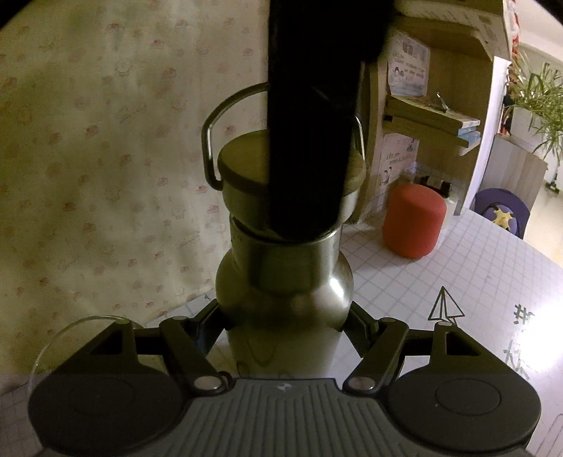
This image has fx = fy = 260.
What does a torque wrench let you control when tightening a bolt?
How much turning force is applied

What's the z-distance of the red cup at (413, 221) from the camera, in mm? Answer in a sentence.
I'd estimate 293 millimeters.

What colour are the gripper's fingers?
Black

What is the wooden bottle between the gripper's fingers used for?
It's shiny metal, not wooden.

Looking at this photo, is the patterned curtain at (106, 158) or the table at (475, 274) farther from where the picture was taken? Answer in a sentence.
It would be the table.

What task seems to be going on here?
Grasping a metal container

